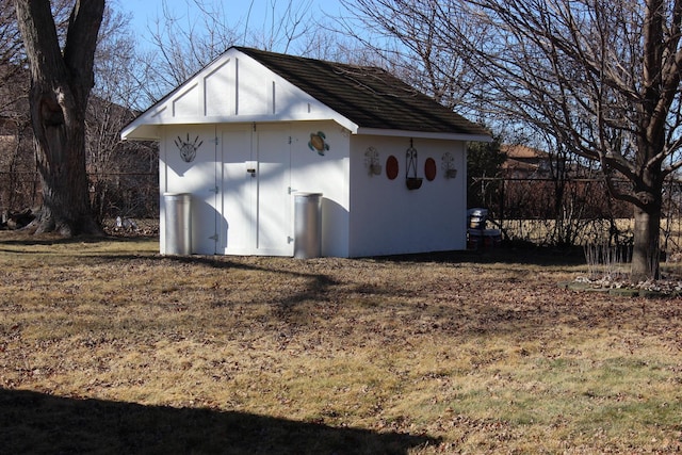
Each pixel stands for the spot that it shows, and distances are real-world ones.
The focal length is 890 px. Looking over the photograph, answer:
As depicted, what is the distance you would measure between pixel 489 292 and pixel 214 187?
6.16 metres

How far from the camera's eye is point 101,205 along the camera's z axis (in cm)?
2252

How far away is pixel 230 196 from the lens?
1578 centimetres

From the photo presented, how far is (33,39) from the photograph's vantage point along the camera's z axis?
19.1 meters

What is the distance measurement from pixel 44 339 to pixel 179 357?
1.68m

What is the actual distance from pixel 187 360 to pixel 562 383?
3.36m

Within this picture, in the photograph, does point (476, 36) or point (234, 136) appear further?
point (234, 136)

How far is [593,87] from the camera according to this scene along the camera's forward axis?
9719mm

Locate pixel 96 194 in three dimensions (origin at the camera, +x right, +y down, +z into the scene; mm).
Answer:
(-6156, -832, 22422)

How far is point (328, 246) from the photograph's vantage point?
1512 cm

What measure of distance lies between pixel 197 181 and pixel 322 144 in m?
2.59

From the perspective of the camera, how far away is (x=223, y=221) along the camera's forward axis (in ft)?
52.1

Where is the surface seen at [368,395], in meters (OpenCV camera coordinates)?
(0.22, 1.36, 7.18)

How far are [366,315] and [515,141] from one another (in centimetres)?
1268

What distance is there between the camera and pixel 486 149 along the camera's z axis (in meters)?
25.8

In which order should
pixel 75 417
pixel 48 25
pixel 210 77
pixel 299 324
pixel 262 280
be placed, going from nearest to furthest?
pixel 75 417 → pixel 299 324 → pixel 262 280 → pixel 210 77 → pixel 48 25

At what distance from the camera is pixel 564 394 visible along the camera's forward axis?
694cm

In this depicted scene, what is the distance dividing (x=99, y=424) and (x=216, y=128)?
31.9 ft

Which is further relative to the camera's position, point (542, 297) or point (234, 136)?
point (234, 136)

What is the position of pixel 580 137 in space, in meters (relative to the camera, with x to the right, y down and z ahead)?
(2.72, -1.02, 10.12)

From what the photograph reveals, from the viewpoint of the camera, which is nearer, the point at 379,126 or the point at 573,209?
the point at 379,126

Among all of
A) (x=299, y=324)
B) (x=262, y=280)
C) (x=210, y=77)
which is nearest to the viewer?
(x=299, y=324)

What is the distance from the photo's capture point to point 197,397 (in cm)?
722
